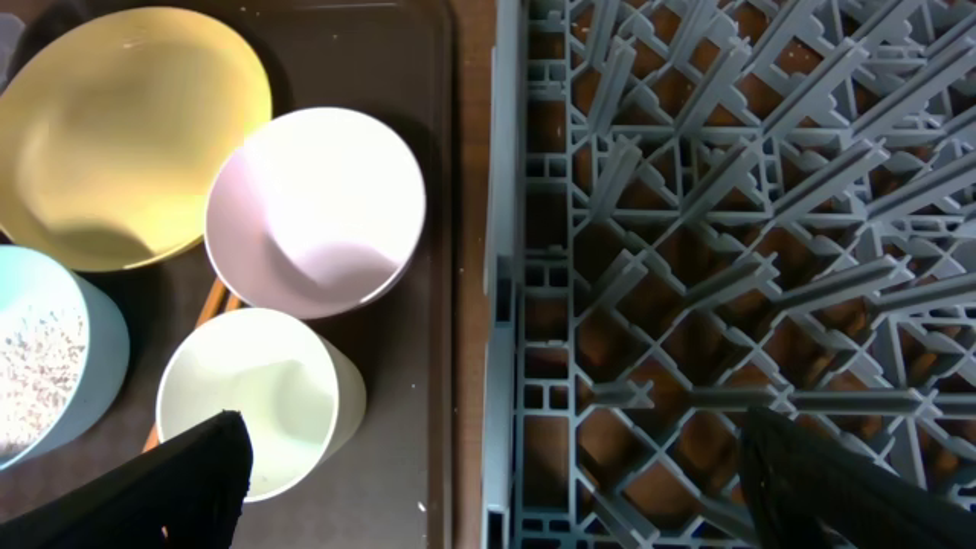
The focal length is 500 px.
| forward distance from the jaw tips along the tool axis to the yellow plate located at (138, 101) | 27 centimetres |
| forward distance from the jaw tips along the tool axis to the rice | 17 centimetres |
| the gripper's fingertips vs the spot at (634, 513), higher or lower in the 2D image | Higher |
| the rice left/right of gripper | Left |
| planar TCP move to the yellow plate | Left 23 centimetres, up 4 centimetres |
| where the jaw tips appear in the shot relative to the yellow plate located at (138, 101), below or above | Below |
